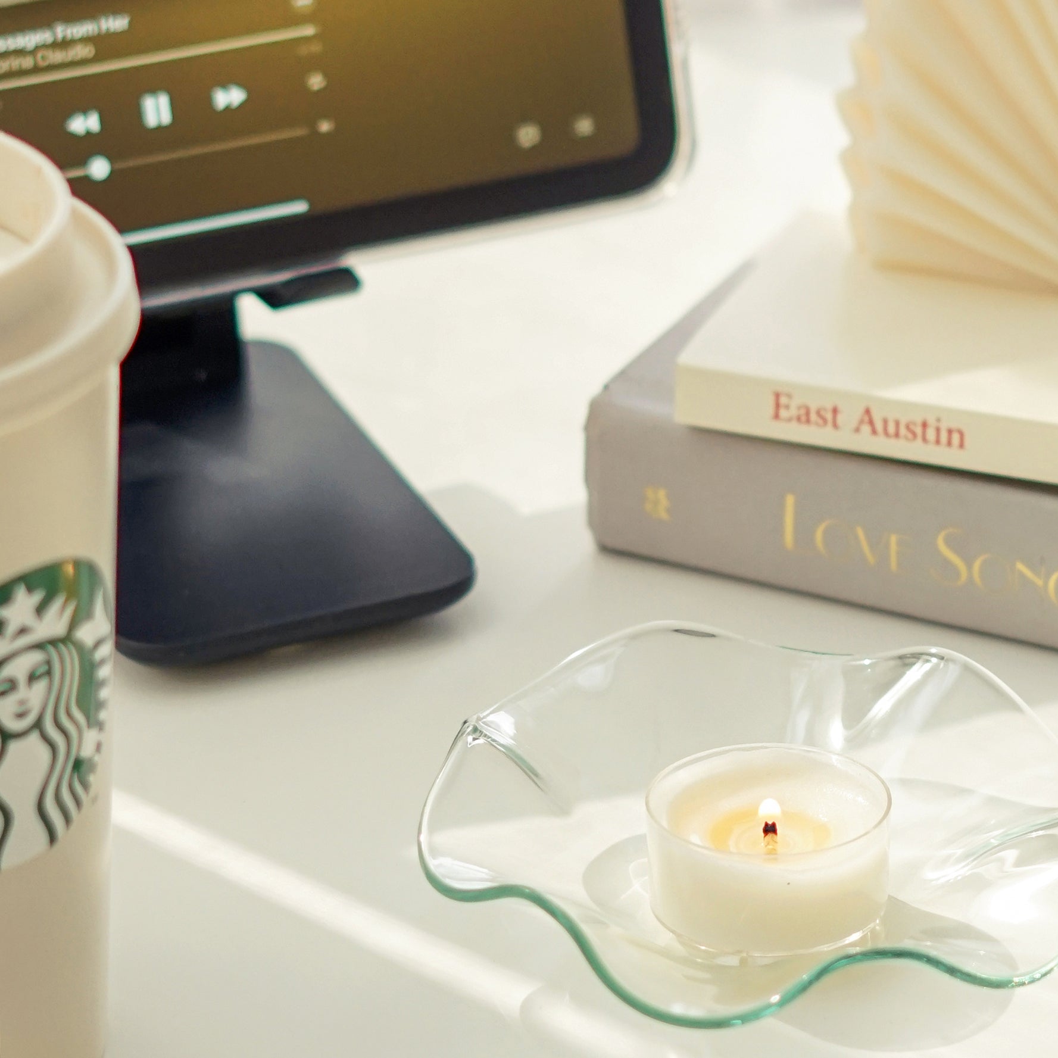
- lens-to-spot at pixel (1013, 150) distance: 53 centimetres.
- distance from the navy tablet stand at (259, 498) to the clear glass wavy dish at (734, 690): 12 centimetres.
- depth of the navy tablet stand: 54 centimetres.
- depth to the clear glass wavy dish: 48 centimetres.
- the spot at pixel (360, 851) observed depth: 46 centimetres.
- the spot at pixel (275, 225) camera distance: 53 centimetres.
